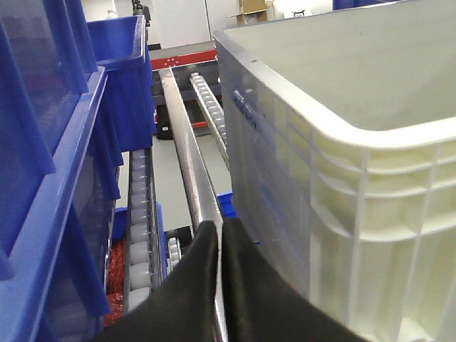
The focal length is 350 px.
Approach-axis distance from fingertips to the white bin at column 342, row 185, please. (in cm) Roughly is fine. 4 centimetres forward.
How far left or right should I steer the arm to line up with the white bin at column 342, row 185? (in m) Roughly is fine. Around 0.06 metres right.
